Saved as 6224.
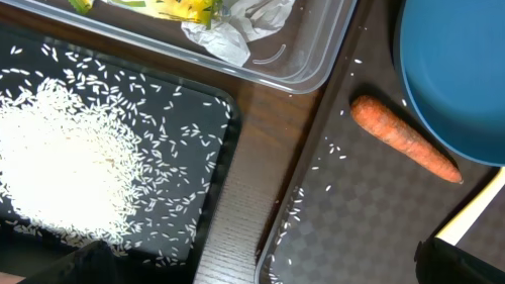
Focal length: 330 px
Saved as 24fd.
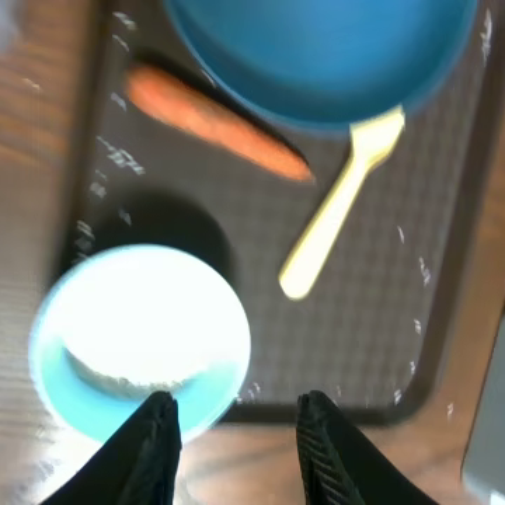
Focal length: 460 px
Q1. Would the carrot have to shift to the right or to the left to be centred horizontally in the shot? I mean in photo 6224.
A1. left

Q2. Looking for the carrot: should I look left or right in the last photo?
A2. left

